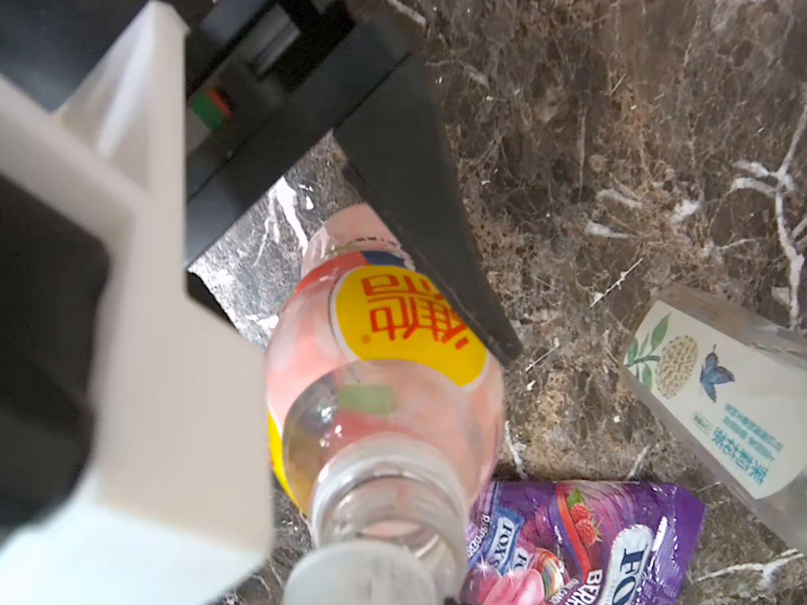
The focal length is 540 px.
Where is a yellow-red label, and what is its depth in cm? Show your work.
Pixel: (392, 314)
Opposite edges: (333, 301), (478, 339)
Span in the image = √((478 − 333)² + (339 − 301)²) = 150 px
Actual span ≈ 3.8 cm
Depth = focal length × actual span / span in the image = 540 × 3.8 / 150 = 13.7 cm
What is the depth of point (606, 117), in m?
0.27
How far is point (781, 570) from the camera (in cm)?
35.6
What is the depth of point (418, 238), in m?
0.12
